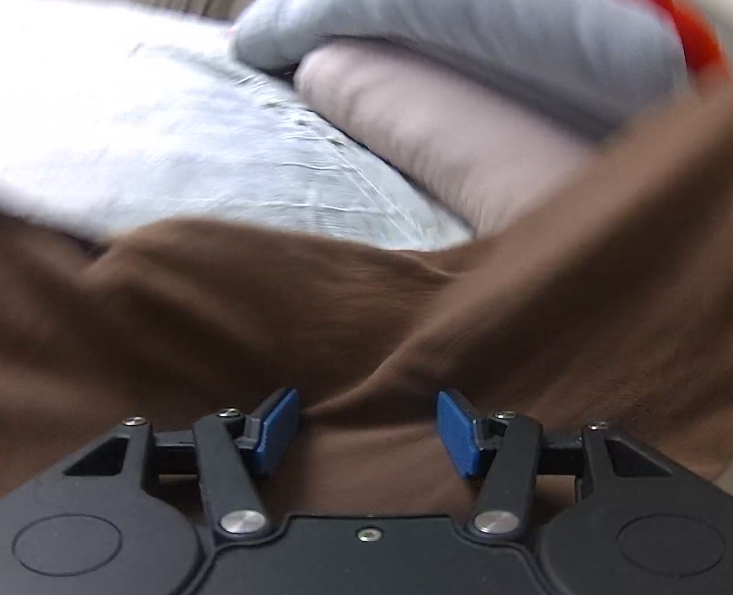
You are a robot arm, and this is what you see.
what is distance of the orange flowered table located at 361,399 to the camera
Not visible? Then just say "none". none
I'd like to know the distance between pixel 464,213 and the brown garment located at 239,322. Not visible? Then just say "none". Approximately 330mm
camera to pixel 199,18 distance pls Approximately 1708mm
